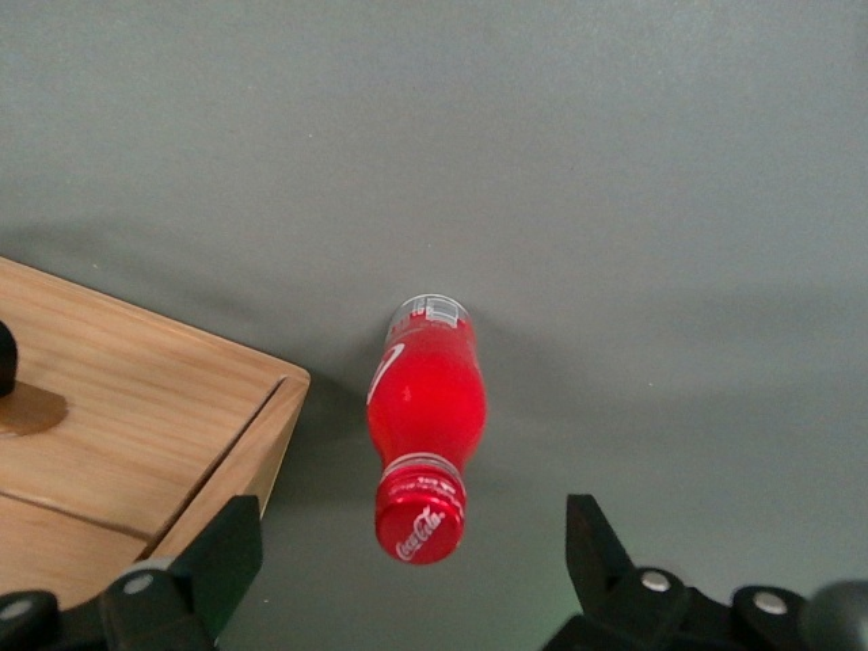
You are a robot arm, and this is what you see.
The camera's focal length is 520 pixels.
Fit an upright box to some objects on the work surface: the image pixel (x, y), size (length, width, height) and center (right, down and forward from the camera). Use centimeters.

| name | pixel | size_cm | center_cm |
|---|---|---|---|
| red Coca-Cola bottle | [426, 395] | [4.7, 3.8, 18.2] | [-0.2, 2.3, 23.9] |

